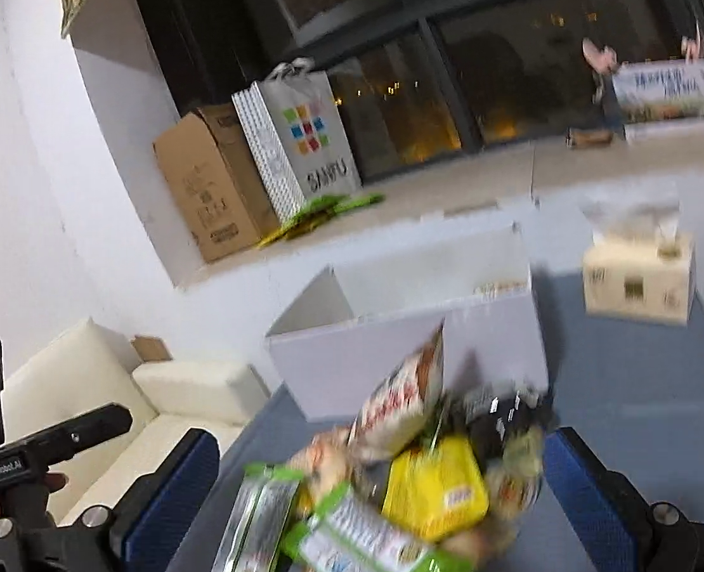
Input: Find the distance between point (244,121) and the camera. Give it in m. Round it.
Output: 0.93 m
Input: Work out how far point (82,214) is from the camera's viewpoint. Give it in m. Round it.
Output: 1.07 m
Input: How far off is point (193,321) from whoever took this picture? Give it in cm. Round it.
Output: 104 cm
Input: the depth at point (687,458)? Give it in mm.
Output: 192 mm
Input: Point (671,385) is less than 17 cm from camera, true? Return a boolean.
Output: False
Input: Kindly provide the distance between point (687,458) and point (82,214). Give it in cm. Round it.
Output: 150 cm
